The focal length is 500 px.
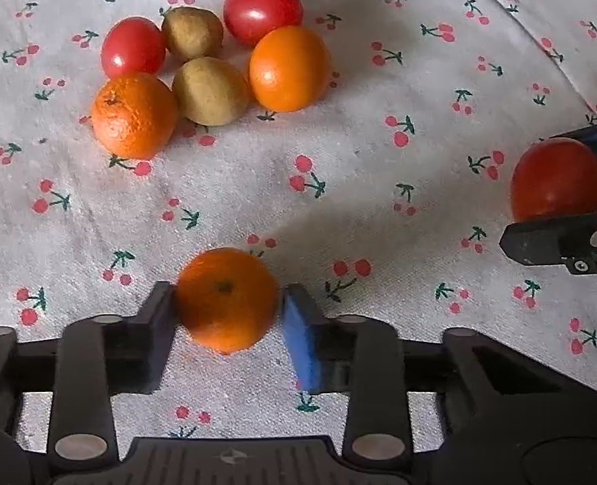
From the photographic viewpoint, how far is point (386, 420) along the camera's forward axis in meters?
0.07

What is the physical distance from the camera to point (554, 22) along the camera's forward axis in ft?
0.78

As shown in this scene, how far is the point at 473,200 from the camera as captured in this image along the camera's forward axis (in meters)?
0.19

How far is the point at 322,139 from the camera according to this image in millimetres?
193

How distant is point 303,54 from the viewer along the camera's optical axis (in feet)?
0.58

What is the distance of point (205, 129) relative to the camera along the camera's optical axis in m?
0.19

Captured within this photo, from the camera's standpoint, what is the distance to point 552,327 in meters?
0.18

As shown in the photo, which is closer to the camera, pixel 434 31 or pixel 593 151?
pixel 593 151

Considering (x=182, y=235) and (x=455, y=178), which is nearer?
(x=182, y=235)

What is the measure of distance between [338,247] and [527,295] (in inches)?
3.04

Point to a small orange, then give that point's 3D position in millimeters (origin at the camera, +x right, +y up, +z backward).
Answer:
(226,300), at (-19, -16, -136)

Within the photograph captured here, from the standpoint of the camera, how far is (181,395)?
155 mm

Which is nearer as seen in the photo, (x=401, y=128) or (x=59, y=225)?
(x=59, y=225)

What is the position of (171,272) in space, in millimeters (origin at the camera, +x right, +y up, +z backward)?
(-43, -11, -168)

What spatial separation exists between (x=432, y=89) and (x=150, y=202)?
0.420 ft

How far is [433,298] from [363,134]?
0.227 ft

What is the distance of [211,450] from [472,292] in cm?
13.8

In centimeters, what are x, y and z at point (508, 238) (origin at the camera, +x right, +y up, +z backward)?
(7.6, 0.0, -17.2)
